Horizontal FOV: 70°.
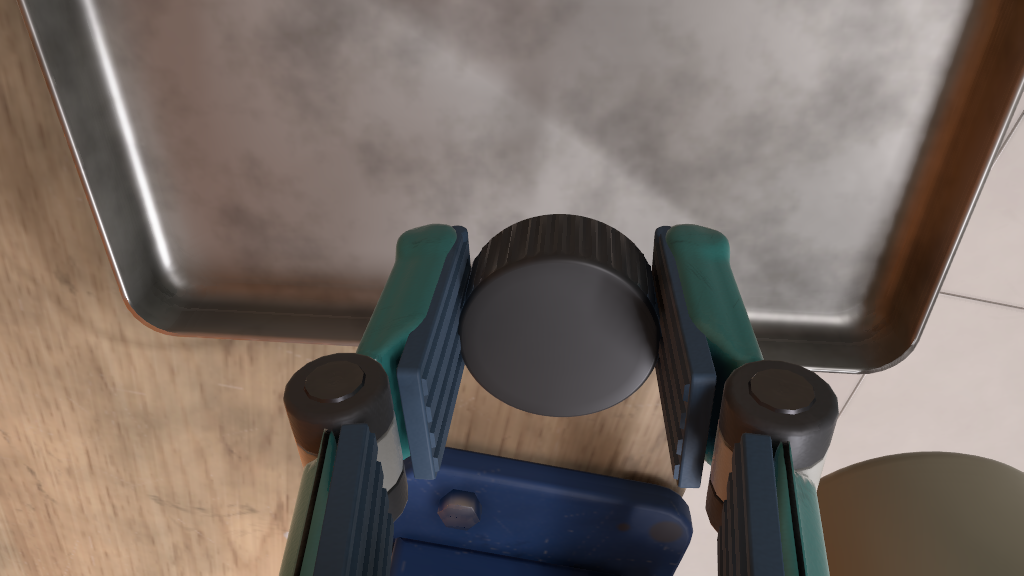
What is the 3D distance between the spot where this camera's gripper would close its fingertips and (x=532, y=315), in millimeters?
7

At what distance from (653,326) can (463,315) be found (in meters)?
0.034

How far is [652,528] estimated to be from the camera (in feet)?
1.005

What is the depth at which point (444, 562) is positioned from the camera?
31.2 cm

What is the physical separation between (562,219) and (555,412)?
1.51 inches

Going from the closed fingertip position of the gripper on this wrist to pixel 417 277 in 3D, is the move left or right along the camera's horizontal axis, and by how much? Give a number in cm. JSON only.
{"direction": "left", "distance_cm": 2.5}

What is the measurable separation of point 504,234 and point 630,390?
38 millimetres

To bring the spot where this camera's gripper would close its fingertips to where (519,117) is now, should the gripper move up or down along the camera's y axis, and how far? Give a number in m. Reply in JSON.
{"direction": "up", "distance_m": 0.057}

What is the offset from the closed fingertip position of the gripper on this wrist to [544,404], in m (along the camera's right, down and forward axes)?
(-0.002, 0.017, 0.007)

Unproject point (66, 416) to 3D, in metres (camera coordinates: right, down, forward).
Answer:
(-0.192, 0.055, 0.314)

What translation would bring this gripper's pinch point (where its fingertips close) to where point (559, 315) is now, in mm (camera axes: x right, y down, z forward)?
(0, -1, -5)

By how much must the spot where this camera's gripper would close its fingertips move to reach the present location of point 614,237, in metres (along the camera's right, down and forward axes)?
(0.010, -0.015, -0.001)

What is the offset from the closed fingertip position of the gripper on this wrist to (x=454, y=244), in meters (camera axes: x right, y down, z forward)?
(-0.020, -0.014, 0.001)

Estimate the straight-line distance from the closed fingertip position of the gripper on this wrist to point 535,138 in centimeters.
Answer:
10.2

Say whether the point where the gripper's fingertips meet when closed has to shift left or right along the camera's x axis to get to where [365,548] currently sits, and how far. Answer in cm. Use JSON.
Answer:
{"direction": "left", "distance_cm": 2.7}

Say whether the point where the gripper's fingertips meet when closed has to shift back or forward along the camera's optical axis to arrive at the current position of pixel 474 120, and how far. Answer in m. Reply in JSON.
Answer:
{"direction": "forward", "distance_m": 0.086}

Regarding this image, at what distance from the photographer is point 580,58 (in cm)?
20.9

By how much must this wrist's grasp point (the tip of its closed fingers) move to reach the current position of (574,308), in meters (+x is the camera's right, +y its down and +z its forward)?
(0.002, -0.002, -0.007)

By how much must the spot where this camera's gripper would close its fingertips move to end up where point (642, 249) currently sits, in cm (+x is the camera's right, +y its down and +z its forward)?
(3.5, -1.9, 10.8)

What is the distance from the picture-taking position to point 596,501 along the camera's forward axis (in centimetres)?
29.9
